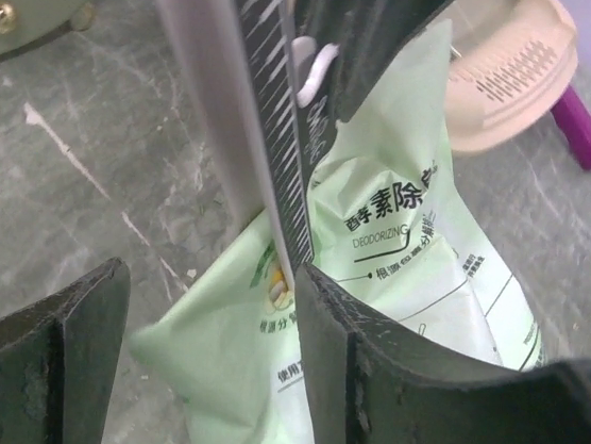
1. How far apart sideways are the gripper tips and the green litter bag located at (405,250), and in what direction?
(A) right by 75 millimetres (B) left by 75 millimetres
(A) right by 75 millimetres
2. I'd like the distance from the camera to the green litter bag located at (405,250).
(A) 27 millimetres (B) 95 millimetres (C) 50 millimetres (D) 181 millimetres
(D) 181 millimetres
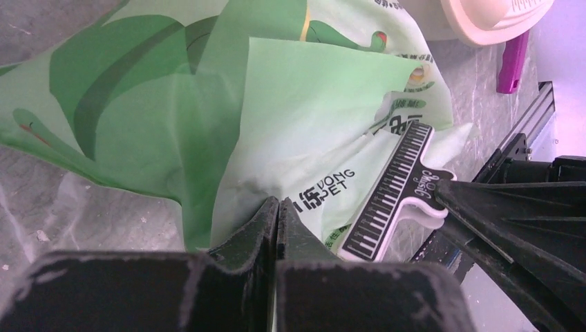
3. How far apart sideways are the gripper tips and the green litter bag located at (204,104), and in what direction?
(A) right by 28 millimetres (B) left by 28 millimetres
(B) left by 28 millimetres
4. I'd like the distance from the camera to the green litter bag located at (204,104).
(A) 237 millimetres (B) 1012 millimetres (C) 115 millimetres (D) 490 millimetres
(C) 115 millimetres
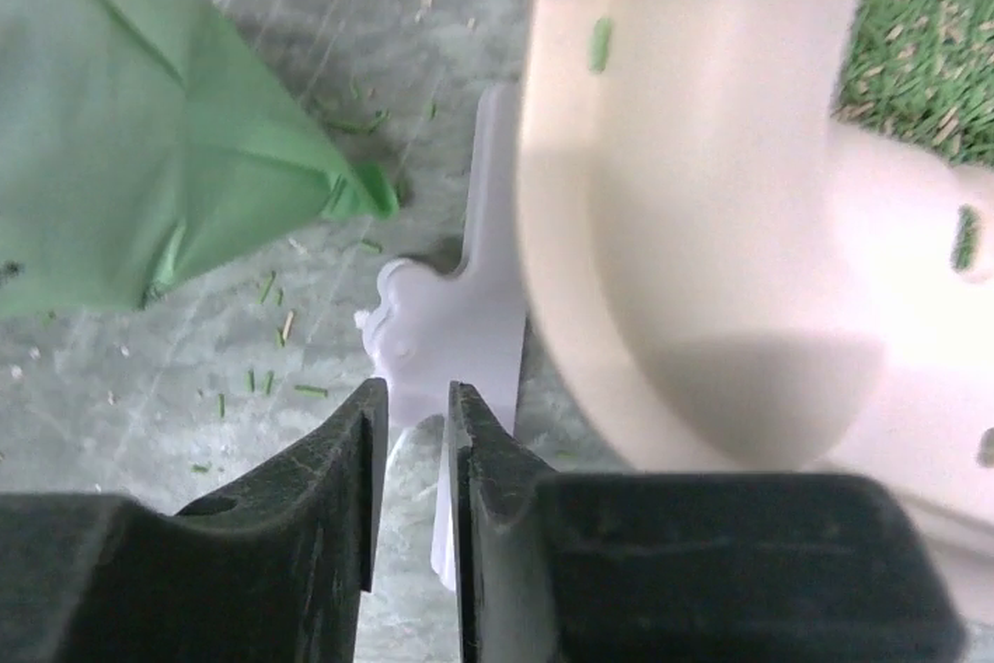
5. How far apart sideways are the gripper tips and the green litter bag located at (83,152), and in what direction?
(A) left by 52 millimetres (B) right by 52 millimetres
(A) left by 52 millimetres
6. I'd like the distance from the camera to the green litter bag located at (83,152).
(A) 369 millimetres (B) 96 millimetres (C) 188 millimetres (D) 724 millimetres
(B) 96 millimetres
